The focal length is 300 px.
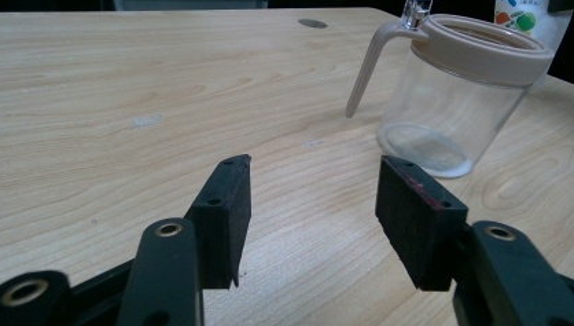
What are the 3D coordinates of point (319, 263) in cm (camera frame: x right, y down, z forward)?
(1.6, 5.1, 15.0)

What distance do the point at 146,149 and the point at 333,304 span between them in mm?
148

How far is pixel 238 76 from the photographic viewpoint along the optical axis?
0.299 meters

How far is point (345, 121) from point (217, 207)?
20.8 cm

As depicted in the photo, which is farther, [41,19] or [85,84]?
[41,19]

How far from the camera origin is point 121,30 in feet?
1.128

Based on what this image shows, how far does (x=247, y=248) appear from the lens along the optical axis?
15.1 cm

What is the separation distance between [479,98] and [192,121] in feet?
0.639

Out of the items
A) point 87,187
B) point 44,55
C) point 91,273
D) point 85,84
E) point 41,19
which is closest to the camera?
point 91,273

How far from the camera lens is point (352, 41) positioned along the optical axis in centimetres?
44.4

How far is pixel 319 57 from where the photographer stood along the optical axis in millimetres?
376

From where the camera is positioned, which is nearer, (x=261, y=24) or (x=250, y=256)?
(x=250, y=256)

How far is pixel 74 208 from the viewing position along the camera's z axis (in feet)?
0.503

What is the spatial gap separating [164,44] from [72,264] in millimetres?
272

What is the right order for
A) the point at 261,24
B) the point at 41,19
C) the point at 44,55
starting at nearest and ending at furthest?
1. the point at 44,55
2. the point at 41,19
3. the point at 261,24

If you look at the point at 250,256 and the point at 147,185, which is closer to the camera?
the point at 250,256

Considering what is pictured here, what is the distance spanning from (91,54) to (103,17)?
0.119 meters

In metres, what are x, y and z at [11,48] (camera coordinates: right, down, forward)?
(-0.254, -0.105, 0.273)

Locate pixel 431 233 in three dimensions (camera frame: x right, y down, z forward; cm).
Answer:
(3.5, 1.7, 7.2)

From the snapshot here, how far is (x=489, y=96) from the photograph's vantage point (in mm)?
177

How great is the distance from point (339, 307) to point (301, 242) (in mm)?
37

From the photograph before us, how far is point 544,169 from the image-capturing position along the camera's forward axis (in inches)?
9.80

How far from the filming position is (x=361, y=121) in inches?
10.51
